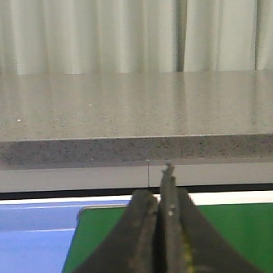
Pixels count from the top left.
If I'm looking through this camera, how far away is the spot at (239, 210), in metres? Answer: 0.438 metres.
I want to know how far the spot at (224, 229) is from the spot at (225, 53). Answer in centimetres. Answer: 87.0 centimetres.
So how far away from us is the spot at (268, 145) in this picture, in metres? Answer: 0.602 metres.
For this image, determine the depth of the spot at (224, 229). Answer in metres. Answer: 0.404 metres.
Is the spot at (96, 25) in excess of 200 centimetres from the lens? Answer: No.
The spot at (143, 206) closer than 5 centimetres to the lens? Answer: No.
